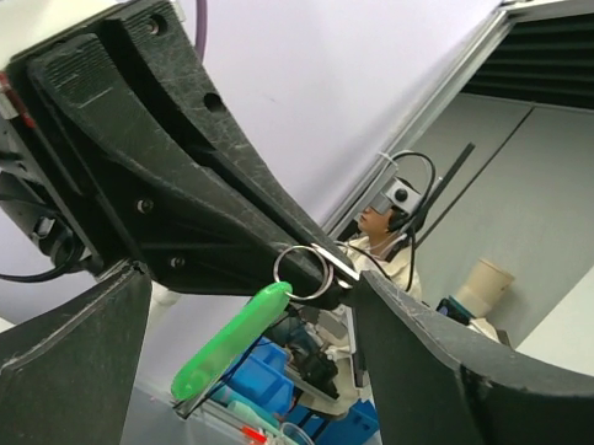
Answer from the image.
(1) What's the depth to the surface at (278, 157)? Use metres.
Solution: About 0.83 m.
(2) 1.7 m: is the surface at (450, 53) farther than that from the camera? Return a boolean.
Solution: False
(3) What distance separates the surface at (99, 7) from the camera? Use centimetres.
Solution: About 16 cm.
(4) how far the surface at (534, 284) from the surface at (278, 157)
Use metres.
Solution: About 2.57 m.
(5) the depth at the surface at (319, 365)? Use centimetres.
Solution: About 156 cm.
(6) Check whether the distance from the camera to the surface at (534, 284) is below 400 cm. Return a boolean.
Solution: True
